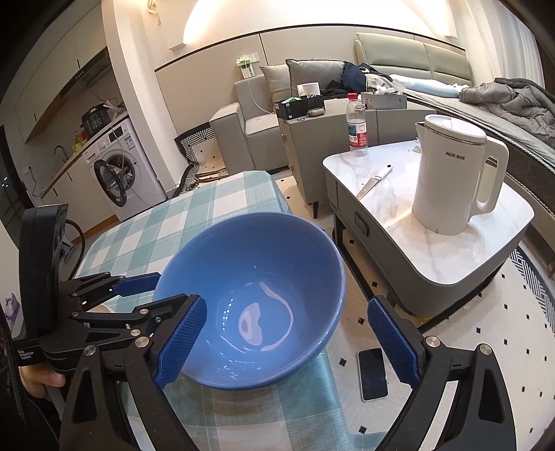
> Is it the point at (391, 198) or the point at (324, 412) that's farther from the camera?
The point at (391, 198).
> the point at (219, 141) or the point at (147, 205) nearer to camera
The point at (219, 141).
> Which is the more distant of the point at (315, 261) and the point at (220, 205)?
The point at (220, 205).
> i need the depth for the point at (403, 120)
About 70.5 cm.
